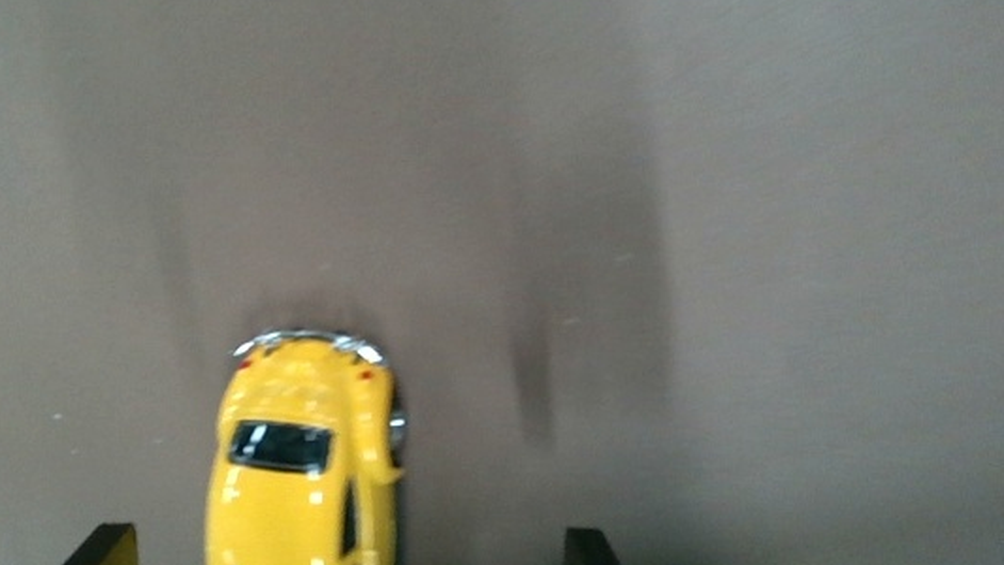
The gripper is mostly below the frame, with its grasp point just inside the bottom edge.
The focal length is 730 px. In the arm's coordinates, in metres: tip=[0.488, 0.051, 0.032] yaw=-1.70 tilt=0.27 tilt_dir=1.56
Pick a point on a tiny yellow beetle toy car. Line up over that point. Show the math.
Tiny yellow beetle toy car: at (309, 532)
Where the gripper would land: (379, 512)
Gap right in the picture ≈ -0.013 m
Gap up in the picture ≈ -0.001 m
Picture right, in the arm's axes = (cos(yaw), sin(yaw)) = (cos(-1.70), sin(-1.70)) = (-0.129, -0.992)
Picture up, in the arm's axes = (-sin(yaw), cos(yaw)) = (0.992, -0.129)
Move = gap right × picture right + gap up × picture up = -0.013 × (-0.129, -0.992) + (-0.001) × (0.992, -0.129) = (0.001, 0.013) m
New position = tip + move = (0.488, 0.051) + (0.001, 0.013) = (0.489, 0.064) m
Length of the move = √(0.001² + 0.013²) = 0.013 m
Lined up to begin with (within 0.02 m)? 0.013 < 0.02, so yes
